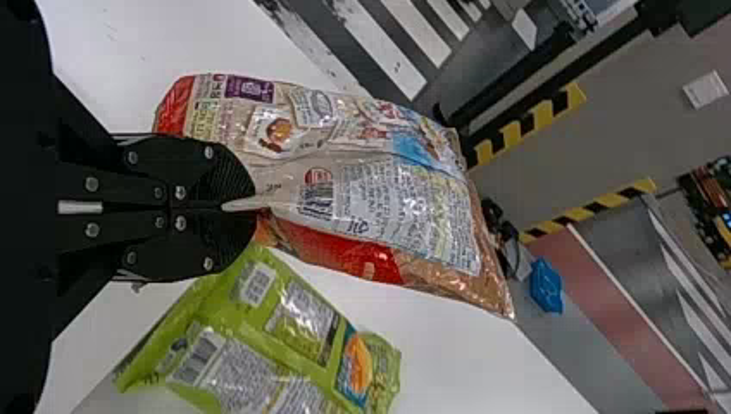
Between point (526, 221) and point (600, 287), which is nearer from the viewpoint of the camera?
point (526, 221)

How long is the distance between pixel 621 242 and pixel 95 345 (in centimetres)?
492.0

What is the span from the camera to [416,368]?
43.9 centimetres

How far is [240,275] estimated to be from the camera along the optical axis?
333 millimetres

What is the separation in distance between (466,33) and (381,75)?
207.4 centimetres

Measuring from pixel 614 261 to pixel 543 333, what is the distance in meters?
2.132

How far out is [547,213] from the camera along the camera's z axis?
7.353 ft

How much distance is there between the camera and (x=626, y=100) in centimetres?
177.2

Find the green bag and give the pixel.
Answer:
(285, 344)

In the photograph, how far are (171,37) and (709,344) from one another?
6434 millimetres

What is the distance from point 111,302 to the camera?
0.890 ft

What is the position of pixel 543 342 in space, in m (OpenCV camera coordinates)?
(0.958, 0.762, 2.068)

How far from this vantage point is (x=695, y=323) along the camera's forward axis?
4.701 metres

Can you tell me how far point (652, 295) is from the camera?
4.022m

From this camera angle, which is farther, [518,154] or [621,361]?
[621,361]

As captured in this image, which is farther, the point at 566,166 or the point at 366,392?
the point at 566,166

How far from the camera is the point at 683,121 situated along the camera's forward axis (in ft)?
5.667

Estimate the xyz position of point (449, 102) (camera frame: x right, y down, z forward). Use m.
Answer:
(0.572, -0.757, 2.755)
